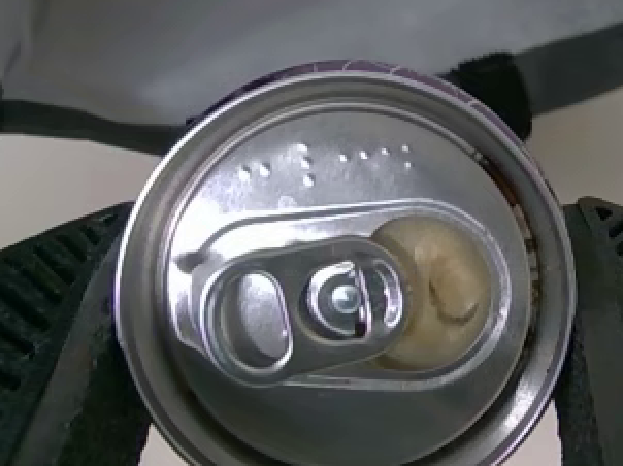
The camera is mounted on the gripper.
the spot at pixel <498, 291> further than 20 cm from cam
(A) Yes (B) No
(B) No
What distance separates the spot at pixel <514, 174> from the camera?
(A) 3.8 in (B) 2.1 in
(A) 3.8 in
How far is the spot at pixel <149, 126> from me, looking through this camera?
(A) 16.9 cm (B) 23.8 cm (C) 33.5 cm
(C) 33.5 cm
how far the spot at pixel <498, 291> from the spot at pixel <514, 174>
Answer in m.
0.014 m
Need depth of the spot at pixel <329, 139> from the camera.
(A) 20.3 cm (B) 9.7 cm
(B) 9.7 cm
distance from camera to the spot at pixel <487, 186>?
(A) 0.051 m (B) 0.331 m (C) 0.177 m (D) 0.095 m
(D) 0.095 m
